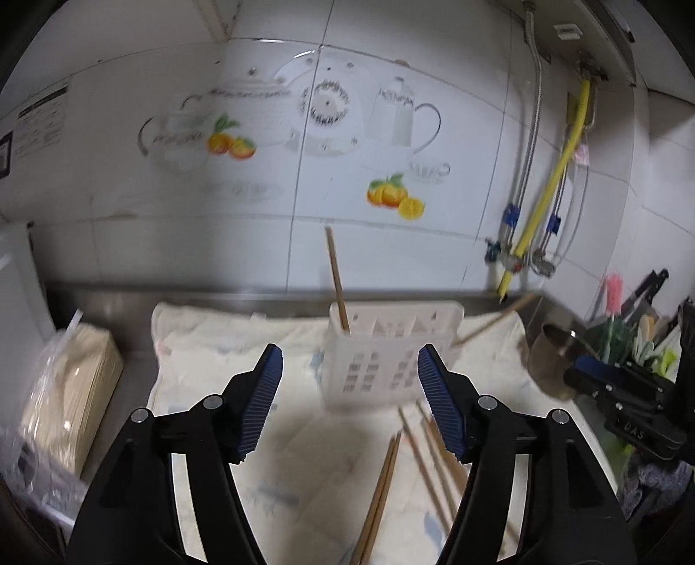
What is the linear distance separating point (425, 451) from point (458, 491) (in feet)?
0.250

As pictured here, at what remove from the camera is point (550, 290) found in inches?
22.68

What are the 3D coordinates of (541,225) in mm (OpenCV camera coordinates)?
(410, -119, 460)

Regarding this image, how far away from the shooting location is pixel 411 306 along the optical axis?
357 millimetres

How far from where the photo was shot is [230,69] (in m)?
0.233

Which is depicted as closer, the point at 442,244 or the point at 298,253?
the point at 298,253

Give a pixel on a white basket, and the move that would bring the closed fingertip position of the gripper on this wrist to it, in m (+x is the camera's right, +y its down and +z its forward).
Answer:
(387, 357), offset (0.043, 0.053, 0.169)

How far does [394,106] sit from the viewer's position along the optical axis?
31.4 cm

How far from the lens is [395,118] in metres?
0.323

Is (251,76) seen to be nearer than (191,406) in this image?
Yes

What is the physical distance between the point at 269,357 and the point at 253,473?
0.240m

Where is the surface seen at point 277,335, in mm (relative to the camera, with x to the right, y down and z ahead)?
(-105, 79, 372)

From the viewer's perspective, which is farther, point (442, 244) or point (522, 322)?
point (522, 322)

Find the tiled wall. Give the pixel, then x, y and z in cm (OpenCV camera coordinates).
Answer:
(304, 196), at (-6.1, -11.4, 34.6)

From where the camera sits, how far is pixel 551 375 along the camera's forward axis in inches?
15.03

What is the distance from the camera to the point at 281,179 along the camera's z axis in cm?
32.6

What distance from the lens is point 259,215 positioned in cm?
34.0

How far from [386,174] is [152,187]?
1.093 ft

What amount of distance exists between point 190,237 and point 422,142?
14.21 inches
